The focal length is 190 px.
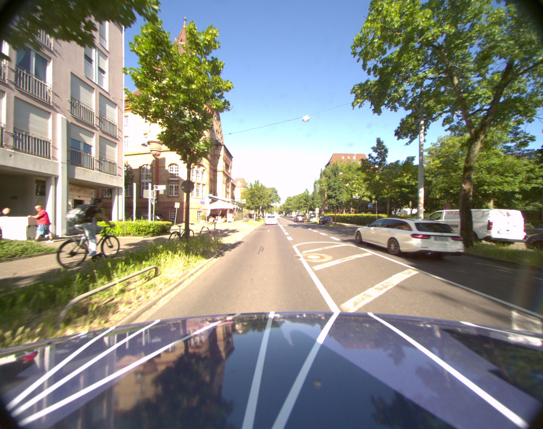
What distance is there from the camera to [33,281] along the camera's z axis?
4176mm

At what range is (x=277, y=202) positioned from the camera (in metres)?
72.2

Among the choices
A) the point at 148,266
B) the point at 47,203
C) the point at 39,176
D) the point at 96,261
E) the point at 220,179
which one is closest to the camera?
the point at 148,266

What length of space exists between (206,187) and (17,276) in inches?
1109

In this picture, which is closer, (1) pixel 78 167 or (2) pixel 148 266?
(2) pixel 148 266

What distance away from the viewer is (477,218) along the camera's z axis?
33.2 feet

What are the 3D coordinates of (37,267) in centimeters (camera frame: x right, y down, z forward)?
(-635, 138, 515)

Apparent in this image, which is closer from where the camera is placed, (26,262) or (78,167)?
(26,262)

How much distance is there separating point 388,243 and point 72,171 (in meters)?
16.7

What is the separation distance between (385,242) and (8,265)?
12.0 metres

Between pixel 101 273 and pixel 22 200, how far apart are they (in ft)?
38.7

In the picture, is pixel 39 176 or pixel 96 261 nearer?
pixel 96 261

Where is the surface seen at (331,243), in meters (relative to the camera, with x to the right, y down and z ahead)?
(3.34, 1.50, 10.81)

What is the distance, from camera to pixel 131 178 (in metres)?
28.1

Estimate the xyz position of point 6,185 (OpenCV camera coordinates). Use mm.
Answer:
(-14170, -1680, 10148)

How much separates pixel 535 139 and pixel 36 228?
2293 cm

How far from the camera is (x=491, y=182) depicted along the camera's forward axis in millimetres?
18949

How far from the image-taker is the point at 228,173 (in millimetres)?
45644

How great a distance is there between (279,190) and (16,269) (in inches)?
2777

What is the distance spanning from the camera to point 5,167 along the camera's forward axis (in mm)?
8102

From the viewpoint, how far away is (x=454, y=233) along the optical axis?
6389mm

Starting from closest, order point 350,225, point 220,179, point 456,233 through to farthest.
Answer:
point 456,233
point 350,225
point 220,179

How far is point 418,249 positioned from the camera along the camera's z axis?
20.0 ft
